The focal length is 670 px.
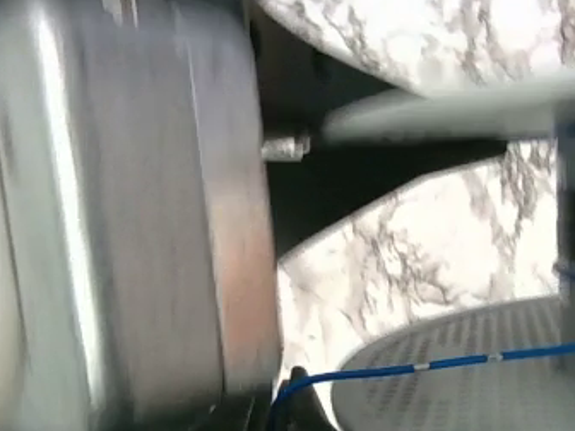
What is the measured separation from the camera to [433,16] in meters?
0.580

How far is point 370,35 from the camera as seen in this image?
615 mm

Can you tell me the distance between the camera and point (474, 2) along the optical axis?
0.561m

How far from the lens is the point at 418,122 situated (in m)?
0.154

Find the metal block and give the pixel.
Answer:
[48,219]

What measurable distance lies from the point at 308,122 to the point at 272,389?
0.057 metres

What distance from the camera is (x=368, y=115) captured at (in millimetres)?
151

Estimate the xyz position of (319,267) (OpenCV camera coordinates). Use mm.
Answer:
(26, 43, 548)

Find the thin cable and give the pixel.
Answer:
(531,353)

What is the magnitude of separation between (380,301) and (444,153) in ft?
1.094

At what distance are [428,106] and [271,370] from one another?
0.064m

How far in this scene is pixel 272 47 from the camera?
0.437 feet

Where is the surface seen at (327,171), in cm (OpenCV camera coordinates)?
(0.9, -0.9, 14.9)

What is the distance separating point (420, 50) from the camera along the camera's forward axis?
22.61 inches

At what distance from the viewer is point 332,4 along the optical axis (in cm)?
65.9

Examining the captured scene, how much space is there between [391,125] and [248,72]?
0.163 feet
